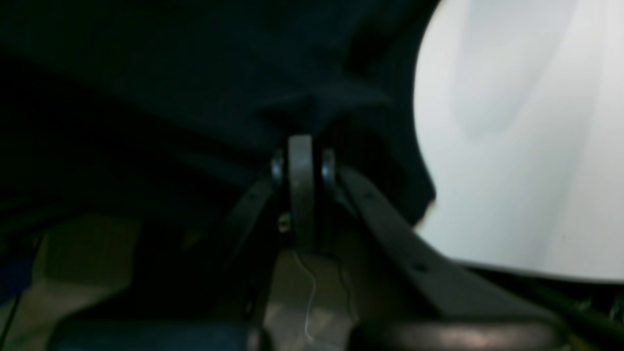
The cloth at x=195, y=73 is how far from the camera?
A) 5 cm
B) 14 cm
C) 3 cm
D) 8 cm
B
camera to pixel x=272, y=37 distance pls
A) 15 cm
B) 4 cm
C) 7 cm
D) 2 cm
A
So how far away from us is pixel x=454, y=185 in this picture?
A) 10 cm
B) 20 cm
B
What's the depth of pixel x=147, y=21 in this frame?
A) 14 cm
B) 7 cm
A
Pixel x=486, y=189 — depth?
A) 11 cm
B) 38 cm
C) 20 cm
C
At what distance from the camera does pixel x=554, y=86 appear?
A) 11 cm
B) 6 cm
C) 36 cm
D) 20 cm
D
